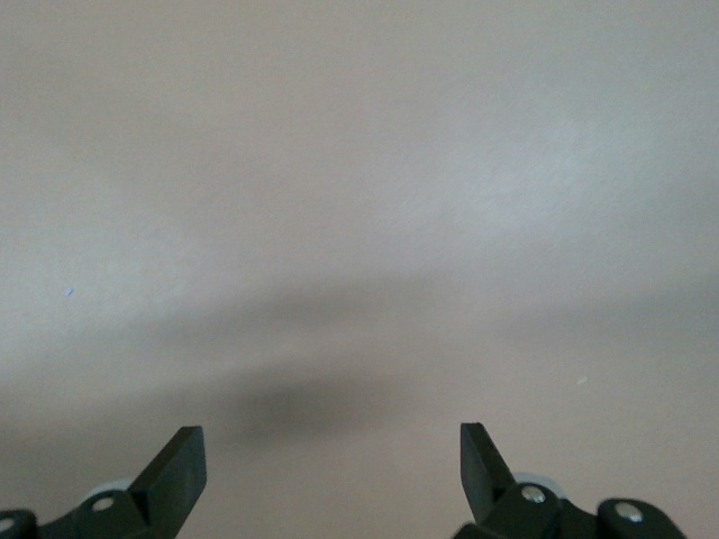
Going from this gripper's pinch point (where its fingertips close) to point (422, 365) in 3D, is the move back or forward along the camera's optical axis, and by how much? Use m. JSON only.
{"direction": "forward", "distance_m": 0.173}

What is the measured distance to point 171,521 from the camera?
0.122 metres

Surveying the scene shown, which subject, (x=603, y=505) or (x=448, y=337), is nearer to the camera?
(x=603, y=505)

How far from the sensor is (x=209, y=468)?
1.173 feet

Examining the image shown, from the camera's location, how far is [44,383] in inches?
14.43

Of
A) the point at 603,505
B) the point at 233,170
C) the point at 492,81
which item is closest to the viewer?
the point at 603,505

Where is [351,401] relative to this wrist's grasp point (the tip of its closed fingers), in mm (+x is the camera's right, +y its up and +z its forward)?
(2, -43, 179)

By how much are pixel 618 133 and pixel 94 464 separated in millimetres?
495

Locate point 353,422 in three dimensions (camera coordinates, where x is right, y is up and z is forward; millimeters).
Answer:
(-7, -120, 344)

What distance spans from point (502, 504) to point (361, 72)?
309 mm

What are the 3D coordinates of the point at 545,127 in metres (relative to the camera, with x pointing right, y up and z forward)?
(0.135, 0.106, 0.318)

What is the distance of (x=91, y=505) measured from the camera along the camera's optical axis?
0.101m

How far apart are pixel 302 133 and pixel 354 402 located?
0.703ft

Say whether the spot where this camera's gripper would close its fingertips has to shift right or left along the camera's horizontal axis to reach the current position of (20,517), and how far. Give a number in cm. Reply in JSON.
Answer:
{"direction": "left", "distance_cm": 6.5}

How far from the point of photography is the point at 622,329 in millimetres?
321

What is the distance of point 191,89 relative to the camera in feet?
1.120

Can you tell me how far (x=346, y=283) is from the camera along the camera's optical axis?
338mm

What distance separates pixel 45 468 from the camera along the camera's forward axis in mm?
371

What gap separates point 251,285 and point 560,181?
248 millimetres

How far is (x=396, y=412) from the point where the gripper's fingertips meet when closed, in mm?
187

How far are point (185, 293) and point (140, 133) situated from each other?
0.440 ft

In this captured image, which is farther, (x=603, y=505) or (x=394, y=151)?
(x=394, y=151)

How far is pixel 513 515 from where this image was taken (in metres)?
0.096

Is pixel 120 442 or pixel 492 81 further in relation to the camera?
pixel 120 442

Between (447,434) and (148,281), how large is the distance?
0.269 m

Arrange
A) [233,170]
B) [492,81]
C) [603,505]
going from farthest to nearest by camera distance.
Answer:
[233,170] → [492,81] → [603,505]

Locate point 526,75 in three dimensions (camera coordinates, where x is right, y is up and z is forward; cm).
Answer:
(12.1, 14.4, 31.8)
